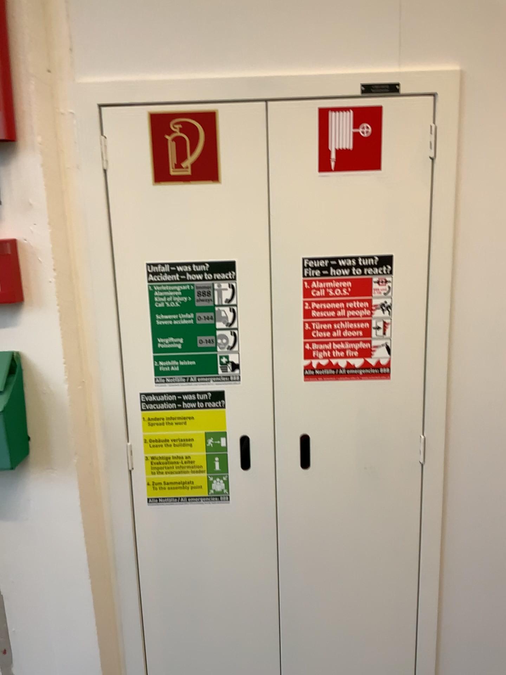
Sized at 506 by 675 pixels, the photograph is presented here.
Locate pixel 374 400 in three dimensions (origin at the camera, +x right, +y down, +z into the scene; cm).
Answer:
(28, 16, 131)

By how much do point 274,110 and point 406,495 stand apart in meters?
0.93

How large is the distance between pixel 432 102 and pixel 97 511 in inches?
46.9

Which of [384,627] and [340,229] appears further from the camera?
[384,627]

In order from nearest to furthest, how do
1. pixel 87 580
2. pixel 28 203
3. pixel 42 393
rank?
pixel 28 203 → pixel 42 393 → pixel 87 580

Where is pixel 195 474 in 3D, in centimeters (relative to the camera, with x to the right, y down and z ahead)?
(-14, 35, 135)

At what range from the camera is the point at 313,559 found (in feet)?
4.54

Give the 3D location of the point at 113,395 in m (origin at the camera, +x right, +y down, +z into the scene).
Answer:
(-0.32, 0.15, 1.32)

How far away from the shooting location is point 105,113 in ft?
3.89

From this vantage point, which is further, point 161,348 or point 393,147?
point 161,348

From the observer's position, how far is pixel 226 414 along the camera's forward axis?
1317mm

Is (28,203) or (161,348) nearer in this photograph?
(28,203)

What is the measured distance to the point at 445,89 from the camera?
1.17m

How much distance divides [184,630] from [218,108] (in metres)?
1.26

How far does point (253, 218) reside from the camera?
123 cm

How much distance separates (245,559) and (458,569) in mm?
536

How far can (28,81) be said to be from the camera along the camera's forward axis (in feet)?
3.72

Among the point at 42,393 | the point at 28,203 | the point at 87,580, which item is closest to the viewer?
the point at 28,203

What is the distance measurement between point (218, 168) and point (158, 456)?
675mm

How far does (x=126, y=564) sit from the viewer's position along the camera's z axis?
1399mm

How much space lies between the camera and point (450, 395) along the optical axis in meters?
1.31

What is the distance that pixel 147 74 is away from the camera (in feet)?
3.87

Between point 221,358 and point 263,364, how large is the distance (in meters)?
0.10
